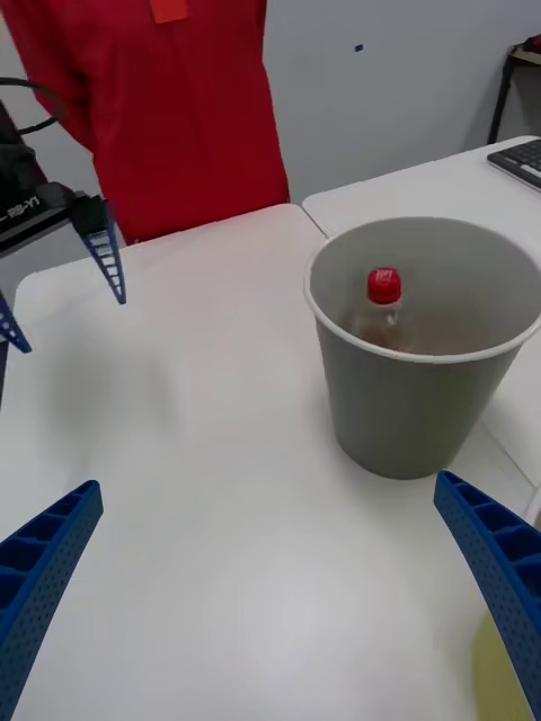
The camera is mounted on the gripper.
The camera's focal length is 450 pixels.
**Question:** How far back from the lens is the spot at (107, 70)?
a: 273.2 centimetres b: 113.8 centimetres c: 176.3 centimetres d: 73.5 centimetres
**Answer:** d

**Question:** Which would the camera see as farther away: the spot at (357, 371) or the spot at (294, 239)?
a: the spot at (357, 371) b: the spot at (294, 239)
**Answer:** b

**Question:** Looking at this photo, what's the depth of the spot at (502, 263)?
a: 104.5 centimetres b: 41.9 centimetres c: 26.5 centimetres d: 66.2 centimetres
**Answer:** b

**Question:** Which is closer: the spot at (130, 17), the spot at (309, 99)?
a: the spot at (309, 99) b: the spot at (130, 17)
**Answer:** b

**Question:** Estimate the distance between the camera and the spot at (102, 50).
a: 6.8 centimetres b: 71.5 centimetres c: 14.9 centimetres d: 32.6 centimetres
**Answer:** b

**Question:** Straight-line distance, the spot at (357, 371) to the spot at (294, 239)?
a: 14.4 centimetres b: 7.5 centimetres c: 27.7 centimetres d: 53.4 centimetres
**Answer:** d

